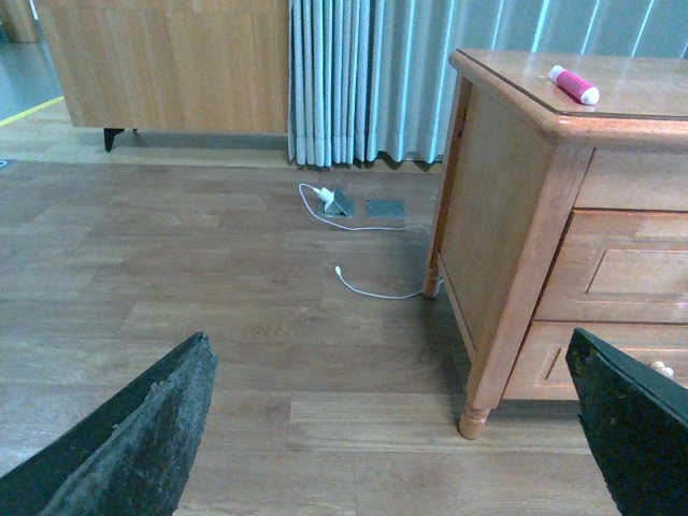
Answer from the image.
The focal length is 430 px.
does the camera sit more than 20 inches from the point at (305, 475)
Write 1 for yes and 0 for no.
1
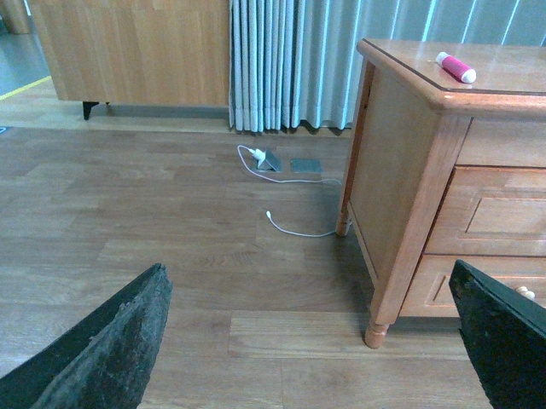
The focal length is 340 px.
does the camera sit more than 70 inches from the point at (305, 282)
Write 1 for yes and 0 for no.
0
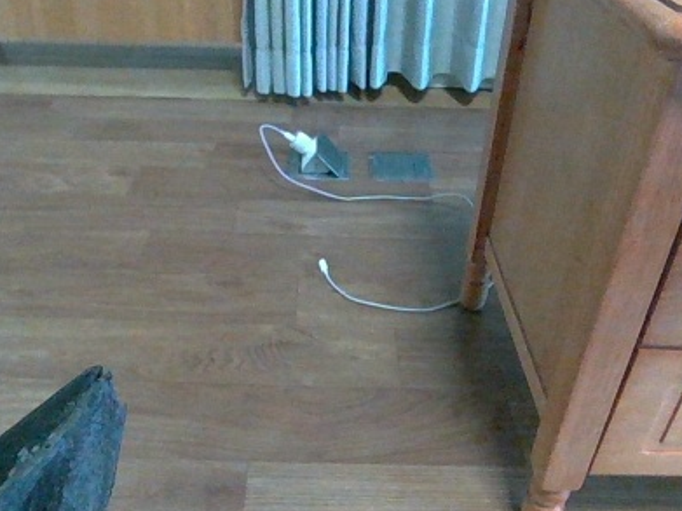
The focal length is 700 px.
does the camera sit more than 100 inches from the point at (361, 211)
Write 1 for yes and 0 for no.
0
